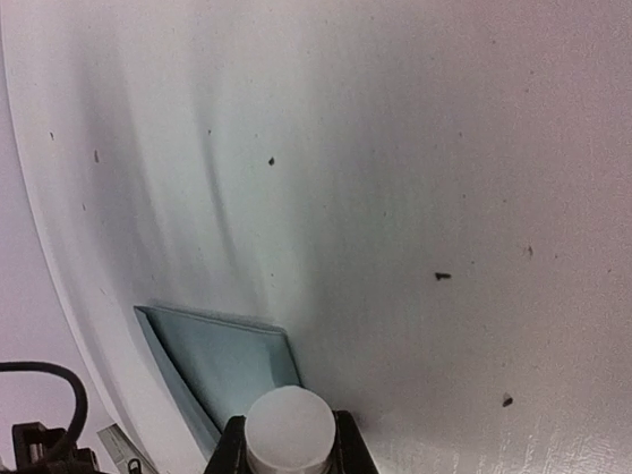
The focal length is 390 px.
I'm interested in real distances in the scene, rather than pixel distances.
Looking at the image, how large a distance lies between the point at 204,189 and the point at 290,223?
0.03 m

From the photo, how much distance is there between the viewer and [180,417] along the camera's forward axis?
8.04 inches

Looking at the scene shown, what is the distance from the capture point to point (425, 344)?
71 millimetres

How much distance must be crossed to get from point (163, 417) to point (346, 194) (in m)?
0.24

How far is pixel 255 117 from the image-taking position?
8.2 cm

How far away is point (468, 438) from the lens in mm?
70

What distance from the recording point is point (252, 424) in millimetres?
71

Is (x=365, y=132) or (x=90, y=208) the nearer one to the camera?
(x=365, y=132)

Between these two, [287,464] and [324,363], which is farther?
[324,363]

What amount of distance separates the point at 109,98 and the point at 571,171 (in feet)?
0.51

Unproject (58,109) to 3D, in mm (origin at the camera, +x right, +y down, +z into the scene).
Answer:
(-162, -81, 199)

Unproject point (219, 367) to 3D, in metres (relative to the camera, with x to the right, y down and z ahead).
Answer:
(-0.036, 0.049, 0.137)

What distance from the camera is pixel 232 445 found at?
0.08m

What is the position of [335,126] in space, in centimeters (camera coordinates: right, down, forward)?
(0.4, -2.0, 6.9)

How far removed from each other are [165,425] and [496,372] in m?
0.25

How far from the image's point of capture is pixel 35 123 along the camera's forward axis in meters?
0.27

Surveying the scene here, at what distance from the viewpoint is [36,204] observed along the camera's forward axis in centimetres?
37.5

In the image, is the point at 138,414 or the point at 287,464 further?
the point at 138,414

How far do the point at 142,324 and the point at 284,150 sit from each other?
15.2 centimetres

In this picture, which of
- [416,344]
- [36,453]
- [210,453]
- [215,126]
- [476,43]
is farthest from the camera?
[210,453]

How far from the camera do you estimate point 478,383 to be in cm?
6.5

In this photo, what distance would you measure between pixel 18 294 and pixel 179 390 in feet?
1.40

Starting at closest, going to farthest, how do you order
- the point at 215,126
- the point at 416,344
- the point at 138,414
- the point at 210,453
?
the point at 416,344 < the point at 215,126 < the point at 210,453 < the point at 138,414
